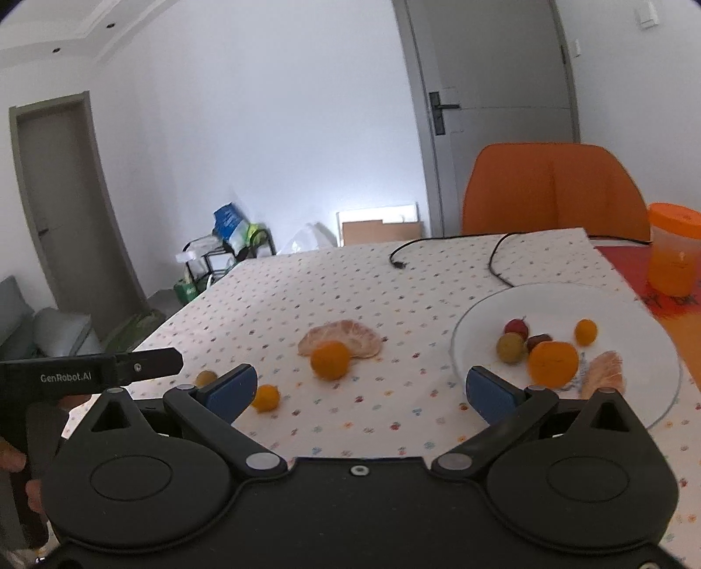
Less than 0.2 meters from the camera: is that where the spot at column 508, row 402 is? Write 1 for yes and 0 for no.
1
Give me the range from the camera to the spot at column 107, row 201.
2.024 meters
